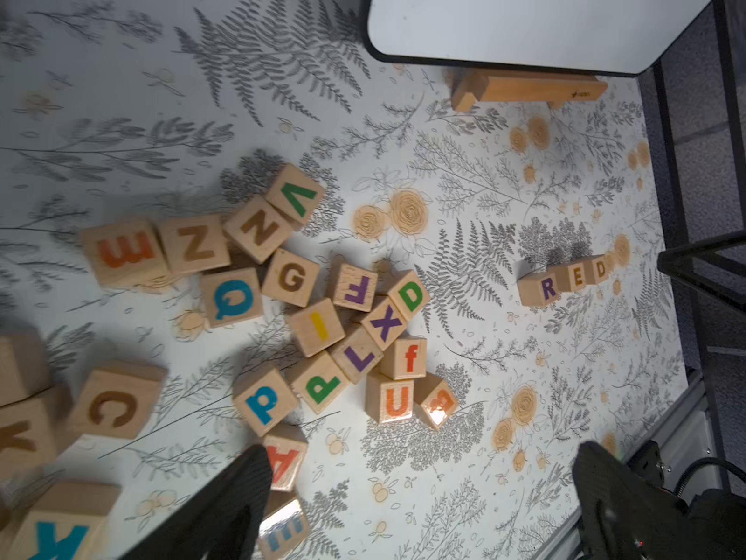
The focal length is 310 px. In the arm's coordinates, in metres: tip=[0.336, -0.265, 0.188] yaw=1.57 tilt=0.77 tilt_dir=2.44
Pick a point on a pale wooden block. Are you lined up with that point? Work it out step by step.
Pale wooden block: at (263, 397)
Going straight down, the gripper lands at: (310, 377)
Error right in the image ≈ -0.028 m
Error up in the image ≈ -0.009 m
Image right, in the arm's axes = (cos(yaw), sin(yaw)) = (cos(1.57), sin(1.57)) = (0.001, 1.000)
Image up, in the arm's axes = (-sin(yaw), cos(yaw)) = (-1.000, 0.001)
Move = error right × image right + error up × image up = -0.028 × (0.001, 1.000) + (-0.009) × (-1.000, 0.001) = (0.009, -0.028) m
Goal = tip + move = (0.336, -0.265) + (0.009, -0.028) = (0.345, -0.293) m
Distance to move = √(0.009² + (-0.028)²) = 0.029 m
Lined up (within 0.02 m)? 0.029 ≥ 0.02, so no
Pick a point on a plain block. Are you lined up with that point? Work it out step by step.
Plain block: at (291, 276)
Going straight down, the gripper lands at: (310, 377)
Error right in the image ≈ -0.014 m
Error up in the image ≈ 0.063 m
Image right, in the arm's axes = (cos(yaw), sin(yaw)) = (cos(1.57), sin(1.57)) = (0.001, 1.000)
Image up, in the arm's axes = (-sin(yaw), cos(yaw)) = (-1.000, 0.001)
Move = error right × image right + error up × image up = -0.014 × (0.001, 1.000) + 0.063 × (-1.000, 0.001) = (-0.063, -0.014) m
Goal = tip + move = (0.336, -0.265) + (-0.063, -0.014) = (0.273, -0.279) m
Distance to move = √((-0.063)² + (-0.014)²) = 0.065 m
Lined up (within 0.02 m)? 0.065 ≥ 0.02, so no
